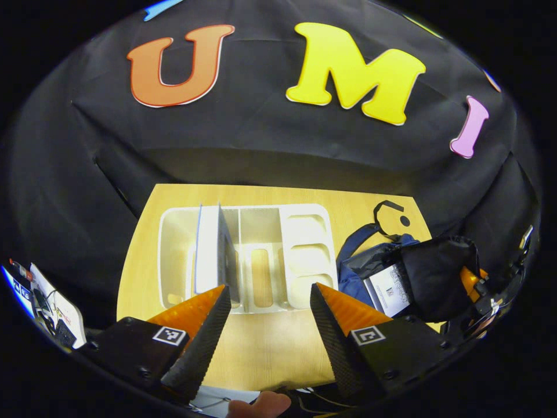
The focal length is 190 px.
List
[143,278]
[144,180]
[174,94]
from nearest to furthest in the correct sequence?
[174,94]
[143,278]
[144,180]

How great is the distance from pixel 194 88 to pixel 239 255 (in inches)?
19.34

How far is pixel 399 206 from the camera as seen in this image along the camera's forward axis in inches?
25.38

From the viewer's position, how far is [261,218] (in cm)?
38.4

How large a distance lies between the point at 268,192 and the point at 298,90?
383mm

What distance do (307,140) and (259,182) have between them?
9.41 inches

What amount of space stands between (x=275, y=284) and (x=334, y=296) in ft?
1.138

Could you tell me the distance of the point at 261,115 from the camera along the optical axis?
0.392 meters

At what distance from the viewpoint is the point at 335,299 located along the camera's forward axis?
110 mm

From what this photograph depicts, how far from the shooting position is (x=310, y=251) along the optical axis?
0.335m

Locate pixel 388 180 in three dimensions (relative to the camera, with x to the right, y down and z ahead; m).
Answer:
(0.403, -0.118, 0.584)

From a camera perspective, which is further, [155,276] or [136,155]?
[136,155]

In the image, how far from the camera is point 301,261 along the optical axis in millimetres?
325

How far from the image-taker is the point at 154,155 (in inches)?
18.69

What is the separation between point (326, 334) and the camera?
0.279 ft

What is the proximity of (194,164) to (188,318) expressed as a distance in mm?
547

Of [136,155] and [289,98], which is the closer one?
[289,98]

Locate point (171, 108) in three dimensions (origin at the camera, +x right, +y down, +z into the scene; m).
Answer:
(-0.266, -0.291, 0.341)

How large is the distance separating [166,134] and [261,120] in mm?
274

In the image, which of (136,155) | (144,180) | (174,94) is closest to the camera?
(174,94)

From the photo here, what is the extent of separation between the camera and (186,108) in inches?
13.89

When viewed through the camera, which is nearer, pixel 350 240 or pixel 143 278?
pixel 143 278

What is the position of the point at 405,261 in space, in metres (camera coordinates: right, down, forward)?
(0.339, 0.155, 0.385)
